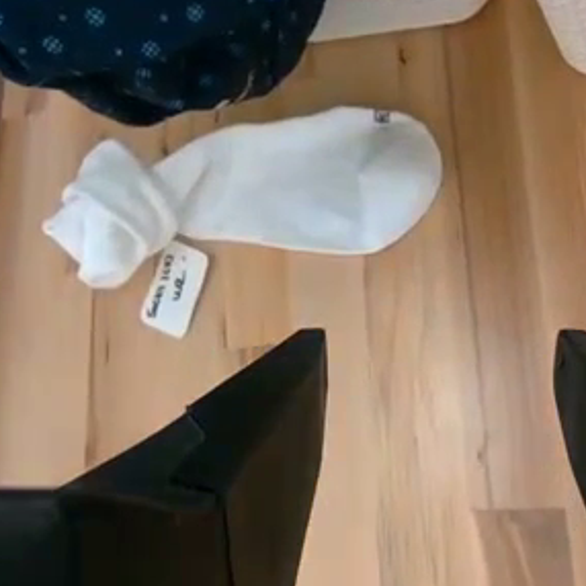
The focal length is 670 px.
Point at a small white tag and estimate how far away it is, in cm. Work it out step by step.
Pixel: (181, 267)
Opposite edges: (160, 330), (188, 246)
Size in the image = sqrt((188 - 160)^2 + (330 - 246)^2) = 89 px
Real size: about 5.0 cm
Depth = focal length * real size / size in the image = 670 * 5.0 / 89 = 37.6 cm
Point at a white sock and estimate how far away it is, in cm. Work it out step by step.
Pixel: (312, 185)
Opposite edges: (233, 127), (248, 243)
Size in the image = sqrt((248 - 233)^2 + (243 - 127)^2) = 117 px
Real size: about 6.7 cm
Depth = focal length * real size / size in the image = 670 * 6.7 / 117 = 38.4 cm
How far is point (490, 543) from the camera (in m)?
0.293
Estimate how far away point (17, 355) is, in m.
0.407
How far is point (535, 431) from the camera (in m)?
0.297
